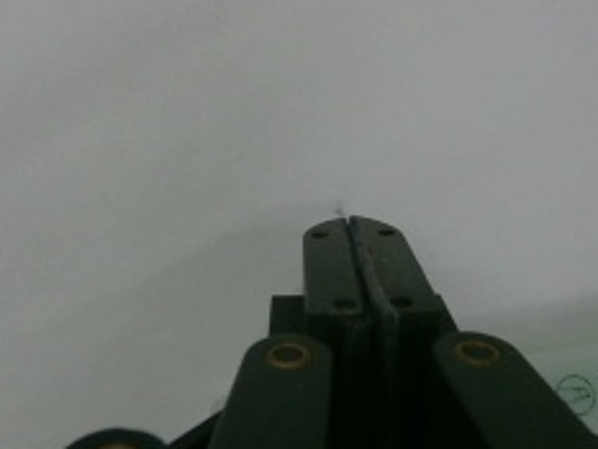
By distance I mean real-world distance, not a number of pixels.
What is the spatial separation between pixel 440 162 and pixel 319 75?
35 mm

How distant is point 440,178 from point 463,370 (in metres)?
0.06

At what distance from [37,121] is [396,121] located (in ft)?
0.27

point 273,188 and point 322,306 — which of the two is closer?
point 322,306

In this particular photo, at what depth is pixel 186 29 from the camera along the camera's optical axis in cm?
13.5

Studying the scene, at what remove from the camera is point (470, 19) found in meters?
0.13

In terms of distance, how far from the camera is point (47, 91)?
0.13 metres

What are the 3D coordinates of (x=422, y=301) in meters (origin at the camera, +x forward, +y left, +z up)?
(0.077, -0.017, -0.011)

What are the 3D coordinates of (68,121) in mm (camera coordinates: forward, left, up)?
(130, 54, 24)

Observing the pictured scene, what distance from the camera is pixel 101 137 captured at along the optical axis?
0.422ft

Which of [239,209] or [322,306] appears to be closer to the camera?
[322,306]

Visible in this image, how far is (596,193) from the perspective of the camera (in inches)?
4.75

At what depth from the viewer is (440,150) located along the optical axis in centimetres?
12.5

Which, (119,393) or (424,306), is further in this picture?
(119,393)

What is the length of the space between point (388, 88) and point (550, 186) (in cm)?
4.2

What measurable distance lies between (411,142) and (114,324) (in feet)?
0.25

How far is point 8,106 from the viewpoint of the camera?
5.18 inches

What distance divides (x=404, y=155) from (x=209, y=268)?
50 mm

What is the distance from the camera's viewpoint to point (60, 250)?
0.12 meters

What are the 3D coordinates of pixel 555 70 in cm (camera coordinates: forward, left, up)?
(12.9, -6.0, 3.6)

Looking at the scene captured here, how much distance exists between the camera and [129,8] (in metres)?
0.14
